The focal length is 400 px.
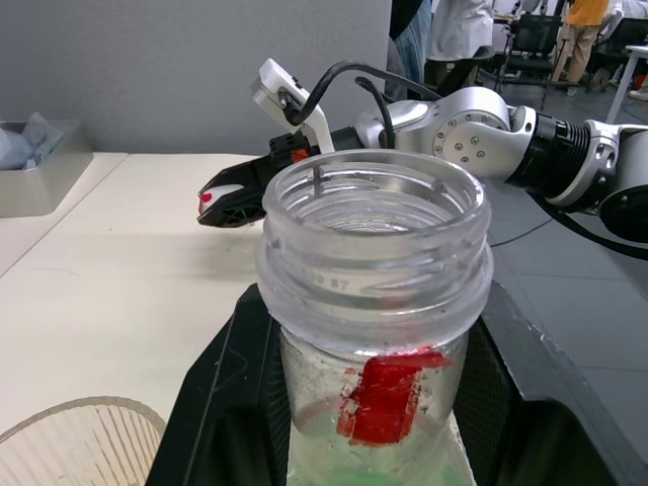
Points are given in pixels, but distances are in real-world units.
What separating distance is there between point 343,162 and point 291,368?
3.9 centimetres

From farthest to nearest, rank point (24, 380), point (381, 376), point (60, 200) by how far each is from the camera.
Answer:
point (60, 200) > point (24, 380) > point (381, 376)

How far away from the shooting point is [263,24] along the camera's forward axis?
0.547 meters

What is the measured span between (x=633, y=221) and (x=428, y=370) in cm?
29.2

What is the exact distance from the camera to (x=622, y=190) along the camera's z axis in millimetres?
273

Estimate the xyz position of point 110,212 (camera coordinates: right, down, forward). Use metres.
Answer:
(-0.239, -0.036, 0.446)

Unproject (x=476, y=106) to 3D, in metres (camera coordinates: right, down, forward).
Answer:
(0.106, -0.096, 0.278)

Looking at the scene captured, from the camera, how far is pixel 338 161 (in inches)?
3.07

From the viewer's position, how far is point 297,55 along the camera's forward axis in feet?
1.855

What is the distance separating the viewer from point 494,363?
6.1cm

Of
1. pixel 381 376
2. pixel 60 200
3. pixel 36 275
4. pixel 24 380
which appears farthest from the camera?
pixel 60 200

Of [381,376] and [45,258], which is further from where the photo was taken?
[45,258]

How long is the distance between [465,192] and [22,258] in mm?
425

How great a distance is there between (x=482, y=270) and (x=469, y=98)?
260 millimetres

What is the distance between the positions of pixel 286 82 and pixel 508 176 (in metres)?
0.176

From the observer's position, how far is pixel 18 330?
0.291m

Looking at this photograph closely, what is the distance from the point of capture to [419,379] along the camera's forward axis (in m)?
0.062

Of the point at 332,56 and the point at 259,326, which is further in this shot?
the point at 332,56

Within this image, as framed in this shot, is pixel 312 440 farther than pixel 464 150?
No

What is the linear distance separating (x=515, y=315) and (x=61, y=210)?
0.503 m

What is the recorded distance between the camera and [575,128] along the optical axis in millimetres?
289

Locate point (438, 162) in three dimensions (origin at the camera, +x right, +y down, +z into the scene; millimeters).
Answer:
(21, -15, 74)

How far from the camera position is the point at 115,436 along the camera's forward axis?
0.147 meters
